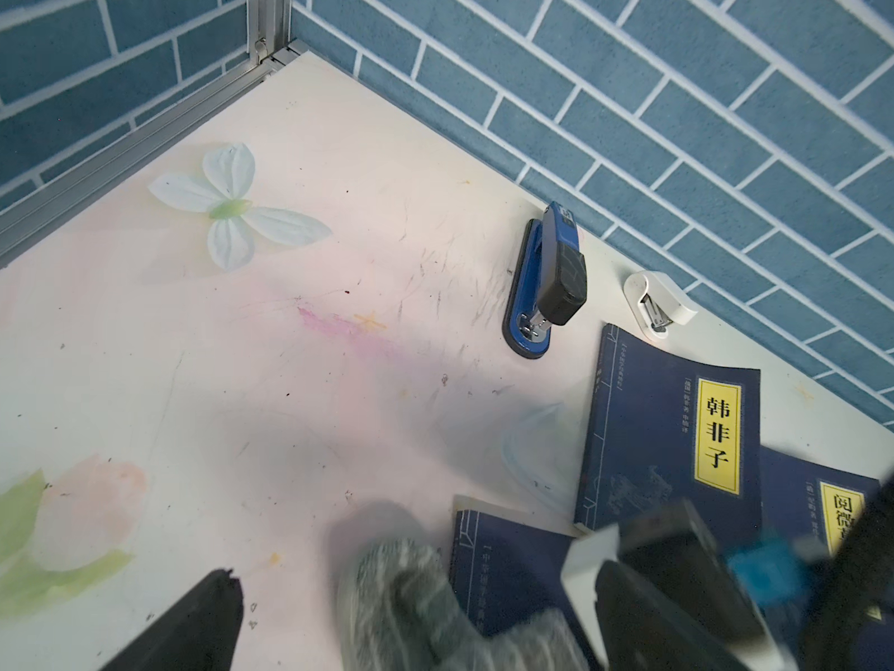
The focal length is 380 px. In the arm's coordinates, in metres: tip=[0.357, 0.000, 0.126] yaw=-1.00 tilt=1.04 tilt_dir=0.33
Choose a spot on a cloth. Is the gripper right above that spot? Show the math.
Cloth: pixel (405, 625)
Where the gripper would land: (332, 581)
Gap right in the picture: about 0.033 m
Gap up in the picture: about -0.017 m
Picture right, in the arm's axes = (cos(yaw), sin(yaw)) = (cos(-1.00), sin(-1.00)) = (0.540, -0.841)
Picture up, in the arm's axes = (-sin(yaw), cos(yaw)) = (0.841, 0.540)
Move = gap right * picture right + gap up * picture up = 0.033 * (0.540, -0.841) + (-0.017) * (0.841, 0.540) = (0.004, -0.037) m
Target = tip + move = (0.357, 0.000) + (0.004, -0.037) = (0.361, -0.037) m
Distance to move = sqrt(0.004^2 + (-0.037)^2) = 0.037 m
Lined up (within 0.02 m)? 0.037 >= 0.02, so no
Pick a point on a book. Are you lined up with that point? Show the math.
Book: pixel (673, 434)
Where the gripper would land: (332, 581)
Gap right in the picture: about 0.254 m
Gap up in the picture: about 0.095 m
Picture right, in the arm's axes = (cos(yaw), sin(yaw)) = (cos(-1.00), sin(-1.00)) = (0.540, -0.841)
Picture up, in the arm's axes = (-sin(yaw), cos(yaw)) = (0.841, 0.540)
Move = gap right * picture right + gap up * picture up = 0.254 * (0.540, -0.841) + 0.095 * (0.841, 0.540) = (0.217, -0.162) m
Target = tip + move = (0.357, 0.000) + (0.217, -0.162) = (0.574, -0.162) m
Distance to move = sqrt(0.217^2 + (-0.162)^2) = 0.271 m
Lined up (within 0.02 m)? 0.271 >= 0.02, so no
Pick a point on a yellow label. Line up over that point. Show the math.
Yellow label: pixel (718, 439)
Where the gripper would land: (332, 581)
Gap right in the picture: about 0.285 m
Gap up in the picture: about 0.092 m
Picture right, in the arm's axes = (cos(yaw), sin(yaw)) = (cos(-1.00), sin(-1.00)) = (0.540, -0.841)
Picture up, in the arm's axes = (-sin(yaw), cos(yaw)) = (0.841, 0.540)
Move = gap right * picture right + gap up * picture up = 0.285 * (0.540, -0.841) + 0.092 * (0.841, 0.540) = (0.231, -0.190) m
Target = tip + move = (0.357, 0.000) + (0.231, -0.190) = (0.588, -0.190) m
Distance to move = sqrt(0.231^2 + (-0.190)^2) = 0.299 m
Already lined up (within 0.02 m)? 0.299 >= 0.02, so no
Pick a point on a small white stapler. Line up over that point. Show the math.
Small white stapler: pixel (659, 301)
Where the gripper would land: (332, 581)
Gap right in the picture: about 0.276 m
Gap up in the picture: about 0.216 m
Picture right, in the arm's axes = (cos(yaw), sin(yaw)) = (cos(-1.00), sin(-1.00)) = (0.540, -0.841)
Picture up, in the arm's axes = (-sin(yaw), cos(yaw)) = (0.841, 0.540)
Move = gap right * picture right + gap up * picture up = 0.276 * (0.540, -0.841) + 0.216 * (0.841, 0.540) = (0.331, -0.115) m
Target = tip + move = (0.357, 0.000) + (0.331, -0.115) = (0.688, -0.115) m
Distance to move = sqrt(0.331^2 + (-0.115)^2) = 0.350 m
Already lined up (within 0.02 m)? 0.350 >= 0.02, so no
